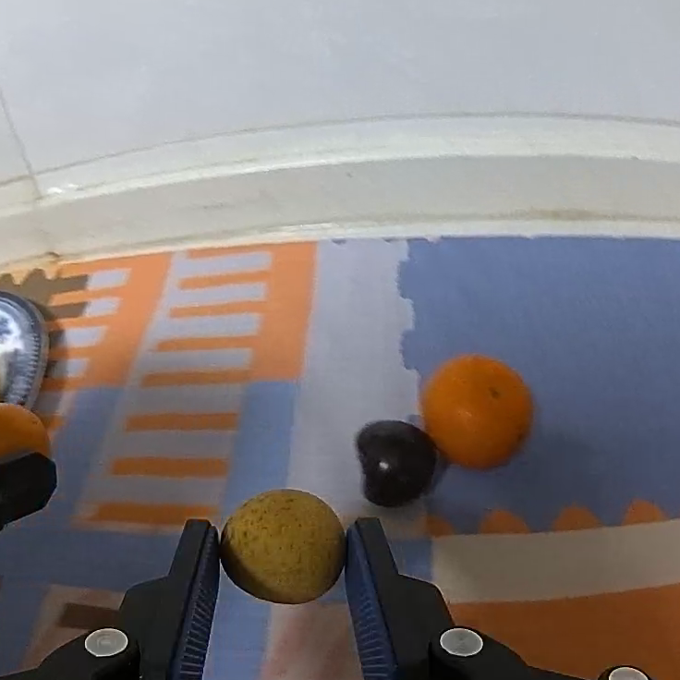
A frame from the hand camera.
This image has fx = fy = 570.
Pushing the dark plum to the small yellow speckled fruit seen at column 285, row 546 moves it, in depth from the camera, closer
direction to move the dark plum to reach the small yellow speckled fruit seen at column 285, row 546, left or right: left
